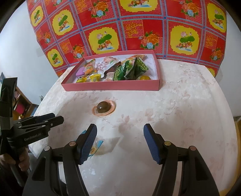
> Can you tell how far the spot at pixel (113, 49) is from the camera?
[A] 6 inches
[B] 2 inches
[C] 12 inches
[D] 3 inches
C
> I'd like the distance from the camera to the spot at pixel (70, 38).
[A] 6 inches
[B] 11 inches
B
> By what amount is the spot at pixel (152, 48) deeper than the spot at pixel (140, 86)?
[A] 2 inches
[B] 3 inches
B
